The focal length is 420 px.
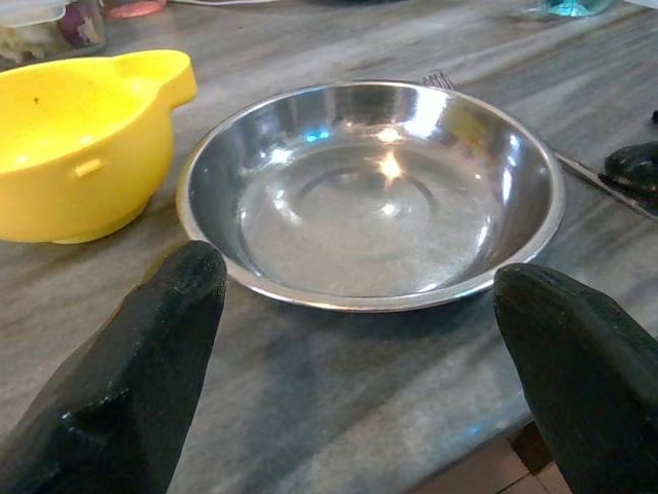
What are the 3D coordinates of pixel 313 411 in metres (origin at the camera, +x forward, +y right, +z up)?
(0.137, -0.007, -0.053)

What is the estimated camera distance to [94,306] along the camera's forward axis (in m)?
0.172

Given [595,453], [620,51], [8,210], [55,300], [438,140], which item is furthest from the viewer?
[620,51]

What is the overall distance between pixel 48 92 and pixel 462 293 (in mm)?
224

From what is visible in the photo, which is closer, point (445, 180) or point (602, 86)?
point (445, 180)

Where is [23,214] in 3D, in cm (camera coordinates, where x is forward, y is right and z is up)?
(15.8, -11.8, 1.3)

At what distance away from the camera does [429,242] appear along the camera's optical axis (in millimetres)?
188

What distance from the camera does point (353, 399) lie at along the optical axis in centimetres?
13.9

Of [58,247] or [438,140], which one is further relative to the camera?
[438,140]

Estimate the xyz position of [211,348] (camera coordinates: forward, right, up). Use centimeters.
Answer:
(9.4, -2.8, -2.2)

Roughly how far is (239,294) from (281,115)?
0.106 metres

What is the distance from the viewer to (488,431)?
0.131m

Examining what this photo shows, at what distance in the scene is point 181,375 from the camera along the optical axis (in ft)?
0.245

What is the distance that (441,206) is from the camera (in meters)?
0.202

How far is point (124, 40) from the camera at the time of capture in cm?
39.4

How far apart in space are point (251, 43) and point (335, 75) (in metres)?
0.108

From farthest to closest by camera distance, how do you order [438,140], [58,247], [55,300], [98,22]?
[98,22], [438,140], [58,247], [55,300]

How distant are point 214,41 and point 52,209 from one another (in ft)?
0.929

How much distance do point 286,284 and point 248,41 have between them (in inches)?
11.71

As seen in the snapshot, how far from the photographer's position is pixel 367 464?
0.412 ft

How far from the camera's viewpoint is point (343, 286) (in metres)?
0.172

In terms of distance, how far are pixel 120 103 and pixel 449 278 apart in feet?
0.619

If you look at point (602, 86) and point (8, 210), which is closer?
point (8, 210)
